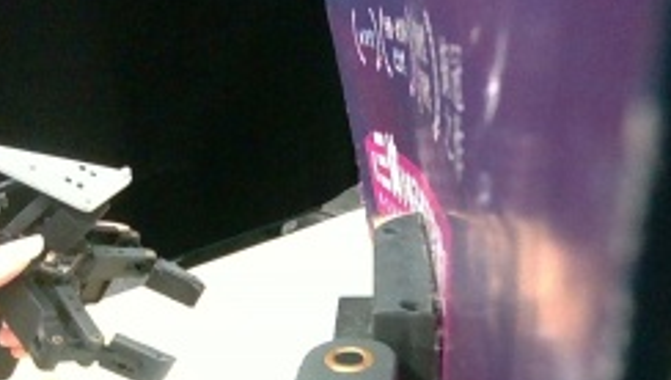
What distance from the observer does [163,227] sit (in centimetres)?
157.5

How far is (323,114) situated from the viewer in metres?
1.729

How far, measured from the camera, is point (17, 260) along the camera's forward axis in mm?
354

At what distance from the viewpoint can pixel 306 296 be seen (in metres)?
0.531

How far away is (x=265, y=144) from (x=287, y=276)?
112.6 cm

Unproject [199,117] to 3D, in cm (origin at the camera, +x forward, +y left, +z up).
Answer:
(151.8, 32.7, 17.6)

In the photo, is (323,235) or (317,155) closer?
(323,235)

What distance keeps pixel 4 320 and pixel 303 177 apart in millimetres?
1437

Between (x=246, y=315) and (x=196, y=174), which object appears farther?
(x=196, y=174)

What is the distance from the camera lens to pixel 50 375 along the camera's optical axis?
0.466 meters

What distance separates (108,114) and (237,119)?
32.1 cm

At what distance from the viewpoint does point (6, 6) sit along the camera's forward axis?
119.9 centimetres

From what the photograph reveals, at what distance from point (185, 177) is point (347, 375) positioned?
1.536 m

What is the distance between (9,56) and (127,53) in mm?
224

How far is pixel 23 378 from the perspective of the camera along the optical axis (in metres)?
0.468

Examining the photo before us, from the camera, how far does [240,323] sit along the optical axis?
1.653 feet

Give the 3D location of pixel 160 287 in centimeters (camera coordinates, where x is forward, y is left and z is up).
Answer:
(44.6, 12.5, -7.2)

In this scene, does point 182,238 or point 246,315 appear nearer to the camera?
point 246,315

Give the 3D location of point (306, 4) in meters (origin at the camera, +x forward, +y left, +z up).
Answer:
(1.573, 0.068, 0.473)

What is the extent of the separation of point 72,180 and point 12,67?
1.009 metres

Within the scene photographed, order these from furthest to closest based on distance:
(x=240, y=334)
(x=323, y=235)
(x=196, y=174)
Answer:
(x=196, y=174)
(x=323, y=235)
(x=240, y=334)

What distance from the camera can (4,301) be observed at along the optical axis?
1.175 feet

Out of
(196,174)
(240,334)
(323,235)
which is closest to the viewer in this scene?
(240,334)
